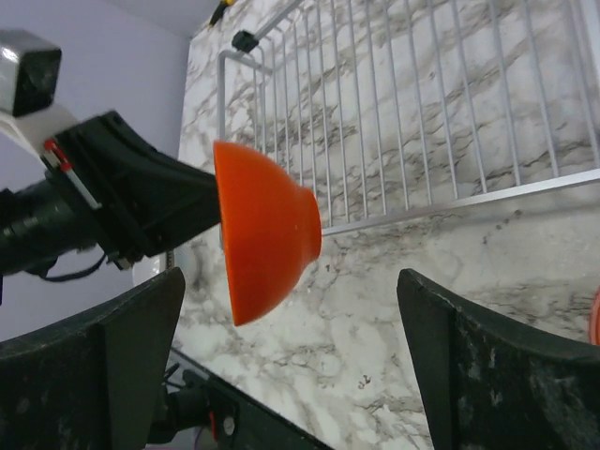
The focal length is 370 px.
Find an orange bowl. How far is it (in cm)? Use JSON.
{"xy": [269, 215], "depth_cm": 18.6}
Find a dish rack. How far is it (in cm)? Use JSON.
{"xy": [403, 108], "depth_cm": 39.7}
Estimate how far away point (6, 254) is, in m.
0.26
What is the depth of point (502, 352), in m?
0.07
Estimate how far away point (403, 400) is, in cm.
36.6
